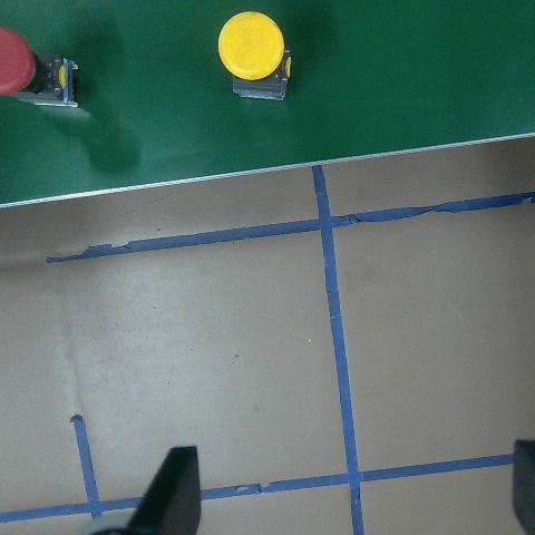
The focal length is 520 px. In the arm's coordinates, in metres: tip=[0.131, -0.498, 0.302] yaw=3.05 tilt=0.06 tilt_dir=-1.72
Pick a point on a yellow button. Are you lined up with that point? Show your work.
Yellow button: pixel (251, 44)
Spot straight below the gripper: (328, 313)
Error right in the image ≈ -0.046 m
Error up in the image ≈ 0.188 m
Image right, in the arm's axes = (cos(yaw), sin(yaw)) = (cos(3.05), sin(3.05)) = (-0.996, 0.091)
Image up, in the arm's axes = (-sin(yaw), cos(yaw)) = (-0.091, -0.996)
Move = error right × image right + error up × image up = -0.046 × (-0.996, 0.091) + 0.188 × (-0.091, -0.996) = (0.029, -0.191) m
New position = tip + move = (0.131, -0.498) + (0.029, -0.191) = (0.160, -0.689) m
Length of the move = √(0.029² + (-0.191)²) = 0.193 m
Lined up (within 0.02 m)? 0.193 ≥ 0.02, so no
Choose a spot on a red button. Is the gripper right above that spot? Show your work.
Red button: pixel (1, 58)
Spot straight below the gripper: (328, 313)
Error right in the image ≈ -0.193 m
Error up in the image ≈ 0.179 m
Image right, in the arm's axes = (cos(yaw), sin(yaw)) = (cos(3.05), sin(3.05)) = (-0.996, 0.091)
Image up, in the arm's axes = (-sin(yaw), cos(yaw)) = (-0.091, -0.996)
Move = error right × image right + error up × image up = -0.193 × (-0.996, 0.091) + 0.179 × (-0.091, -0.996) = (0.176, -0.196) m
New position = tip + move = (0.131, -0.498) + (0.176, -0.196) = (0.307, -0.694) m
Length of the move = √(0.176² + (-0.196)²) = 0.263 m
Lined up (within 0.02 m)? 0.263 ≥ 0.02, so no
